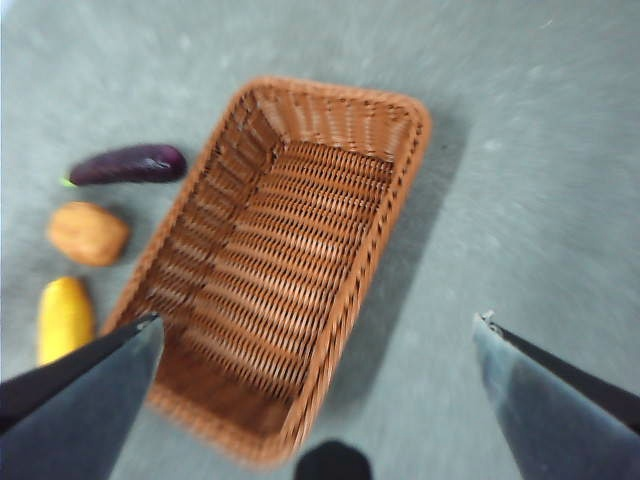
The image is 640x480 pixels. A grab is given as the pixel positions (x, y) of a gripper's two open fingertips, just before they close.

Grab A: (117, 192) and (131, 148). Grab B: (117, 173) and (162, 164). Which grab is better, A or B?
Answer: A

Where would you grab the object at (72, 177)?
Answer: [[111, 198], [152, 142]]

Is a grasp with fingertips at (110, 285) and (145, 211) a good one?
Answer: No

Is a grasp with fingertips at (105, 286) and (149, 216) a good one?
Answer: No

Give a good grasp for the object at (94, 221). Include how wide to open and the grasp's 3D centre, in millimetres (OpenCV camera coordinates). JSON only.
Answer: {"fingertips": [[74, 272], [118, 204]], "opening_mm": 78, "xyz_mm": [-233, -1, 456]}

